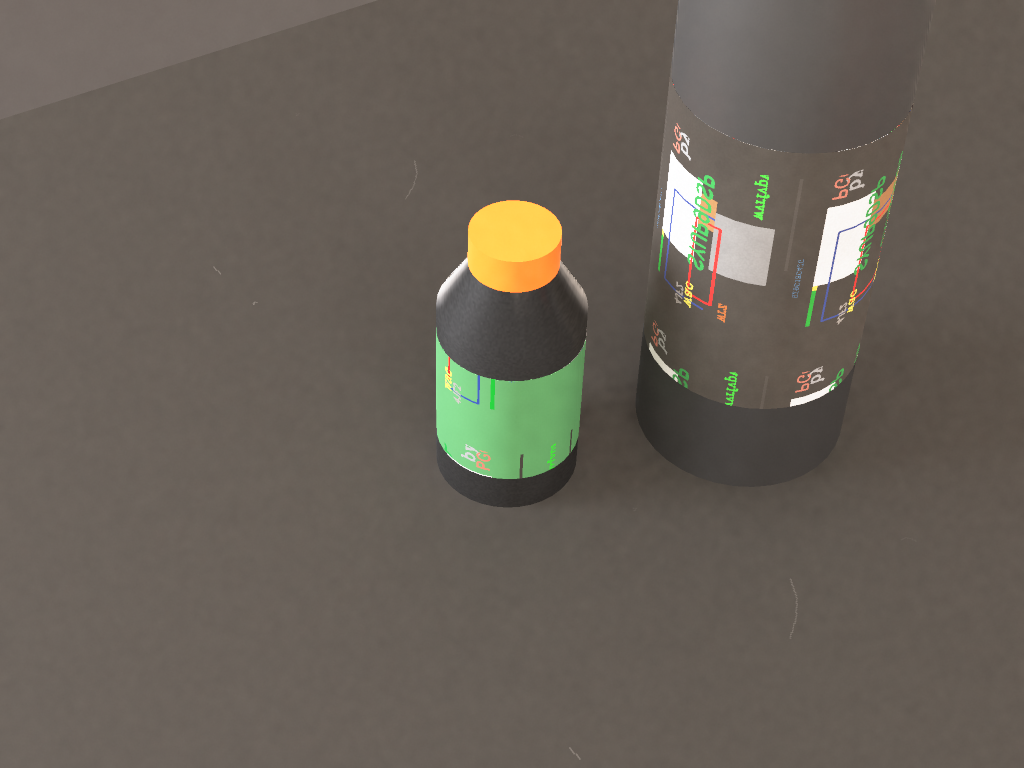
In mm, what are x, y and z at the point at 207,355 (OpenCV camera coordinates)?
(-114, -11, 708)

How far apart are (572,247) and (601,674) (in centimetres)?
20.9

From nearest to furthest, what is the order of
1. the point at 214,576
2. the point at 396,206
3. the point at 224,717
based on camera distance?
the point at 224,717
the point at 214,576
the point at 396,206

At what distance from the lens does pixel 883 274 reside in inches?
29.56

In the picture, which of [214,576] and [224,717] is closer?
[224,717]

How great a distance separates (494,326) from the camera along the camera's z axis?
60.5cm

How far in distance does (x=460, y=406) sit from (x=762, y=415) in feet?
0.339

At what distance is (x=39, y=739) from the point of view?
1.927ft

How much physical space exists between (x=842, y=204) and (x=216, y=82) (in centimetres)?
34.7

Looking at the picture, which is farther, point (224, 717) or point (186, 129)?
point (186, 129)

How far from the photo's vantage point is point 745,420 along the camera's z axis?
64.5 cm

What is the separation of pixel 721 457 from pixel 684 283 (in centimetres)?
7.4

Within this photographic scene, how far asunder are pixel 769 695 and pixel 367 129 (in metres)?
0.324

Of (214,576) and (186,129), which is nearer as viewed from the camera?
(214,576)

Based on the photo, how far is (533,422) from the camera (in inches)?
24.82

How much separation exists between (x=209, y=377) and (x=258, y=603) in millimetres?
109

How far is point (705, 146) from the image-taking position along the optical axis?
57.7 cm

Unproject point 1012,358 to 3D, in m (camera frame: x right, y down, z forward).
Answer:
(0.191, -0.010, 0.719)

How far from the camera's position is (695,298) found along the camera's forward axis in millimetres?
618

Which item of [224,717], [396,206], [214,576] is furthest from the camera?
[396,206]

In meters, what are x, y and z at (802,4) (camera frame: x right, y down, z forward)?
(0.082, -0.107, 0.532)

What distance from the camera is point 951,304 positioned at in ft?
2.427

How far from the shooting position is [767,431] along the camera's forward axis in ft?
2.130
